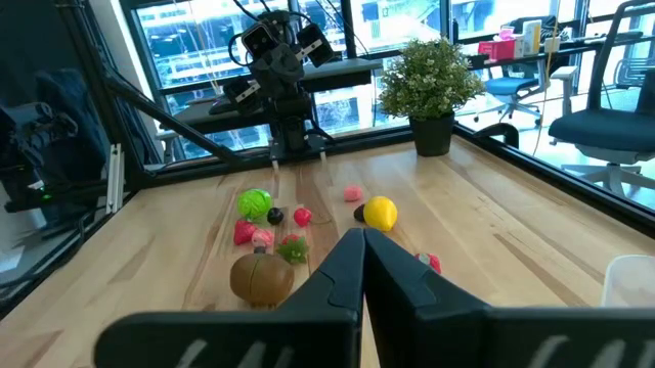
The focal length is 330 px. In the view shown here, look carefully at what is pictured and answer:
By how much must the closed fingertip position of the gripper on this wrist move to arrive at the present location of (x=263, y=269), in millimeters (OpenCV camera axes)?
(-81, 68, 226)

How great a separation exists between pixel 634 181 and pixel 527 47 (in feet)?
3.94

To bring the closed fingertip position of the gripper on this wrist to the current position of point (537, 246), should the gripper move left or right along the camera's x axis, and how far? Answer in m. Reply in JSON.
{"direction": "right", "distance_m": 0.218}

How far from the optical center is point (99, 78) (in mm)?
640

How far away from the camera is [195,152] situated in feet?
2.73

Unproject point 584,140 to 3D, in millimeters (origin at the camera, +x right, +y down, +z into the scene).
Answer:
(1491, -258, 1956)

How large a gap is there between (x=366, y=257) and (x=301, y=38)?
53.5cm

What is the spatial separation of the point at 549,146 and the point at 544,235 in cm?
255.4

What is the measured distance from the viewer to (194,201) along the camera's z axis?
2.019 feet

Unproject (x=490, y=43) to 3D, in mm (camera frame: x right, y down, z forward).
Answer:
(1212, -1086, 2550)

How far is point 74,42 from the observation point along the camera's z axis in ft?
2.00

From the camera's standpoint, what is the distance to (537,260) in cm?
35.1

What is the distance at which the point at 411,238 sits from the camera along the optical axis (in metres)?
0.41

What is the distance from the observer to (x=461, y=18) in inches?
116.45

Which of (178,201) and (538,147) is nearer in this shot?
(178,201)

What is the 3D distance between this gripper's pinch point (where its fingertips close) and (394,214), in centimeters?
32.9

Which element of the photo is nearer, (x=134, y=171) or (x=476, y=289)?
(x=476, y=289)

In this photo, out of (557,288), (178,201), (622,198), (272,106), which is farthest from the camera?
(272,106)

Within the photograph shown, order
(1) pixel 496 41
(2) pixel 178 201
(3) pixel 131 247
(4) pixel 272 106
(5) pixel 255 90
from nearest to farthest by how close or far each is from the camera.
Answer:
(3) pixel 131 247
(5) pixel 255 90
(2) pixel 178 201
(4) pixel 272 106
(1) pixel 496 41

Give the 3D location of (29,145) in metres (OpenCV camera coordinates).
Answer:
(-0.680, -0.086, 0.736)

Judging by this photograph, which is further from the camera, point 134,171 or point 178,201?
point 134,171

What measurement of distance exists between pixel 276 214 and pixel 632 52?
288.3 centimetres

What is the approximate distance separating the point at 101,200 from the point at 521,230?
782 mm

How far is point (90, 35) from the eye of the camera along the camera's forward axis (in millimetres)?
617

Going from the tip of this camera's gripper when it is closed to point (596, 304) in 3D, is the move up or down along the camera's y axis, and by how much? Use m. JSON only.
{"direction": "down", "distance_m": 0.089}

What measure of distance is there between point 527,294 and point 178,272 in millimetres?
390

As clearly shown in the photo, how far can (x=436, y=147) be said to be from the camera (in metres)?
0.65
